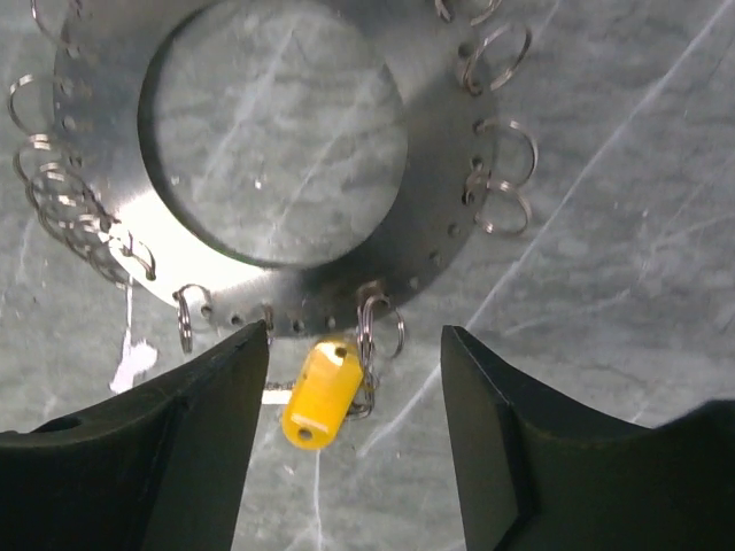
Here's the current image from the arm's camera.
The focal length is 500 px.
Q: Lateral offset direction of the yellow-headed key relative to the TCP: left or right?
A: Left
Q: How far should I advance the hand so its fingertips are level with the yellow-headed key?
A: 0.7 cm
